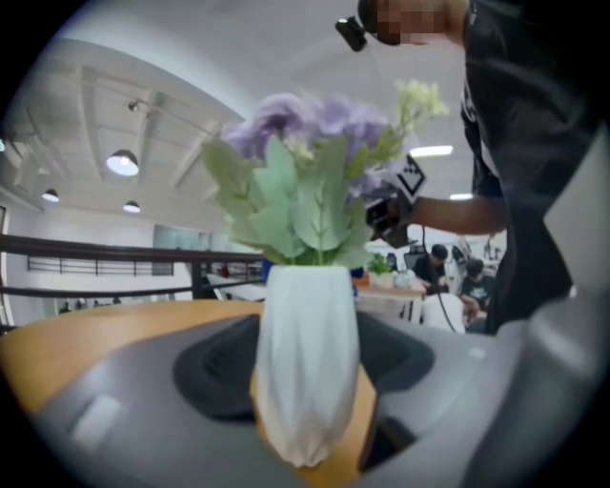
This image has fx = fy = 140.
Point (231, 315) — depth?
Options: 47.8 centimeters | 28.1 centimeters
47.8 centimeters
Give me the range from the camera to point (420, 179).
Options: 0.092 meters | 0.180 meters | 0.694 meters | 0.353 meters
0.180 meters
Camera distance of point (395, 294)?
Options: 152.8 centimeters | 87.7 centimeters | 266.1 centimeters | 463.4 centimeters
87.7 centimeters
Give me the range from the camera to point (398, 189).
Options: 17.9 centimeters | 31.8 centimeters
17.9 centimeters
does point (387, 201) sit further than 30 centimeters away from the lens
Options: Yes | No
No
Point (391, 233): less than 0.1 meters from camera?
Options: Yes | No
No
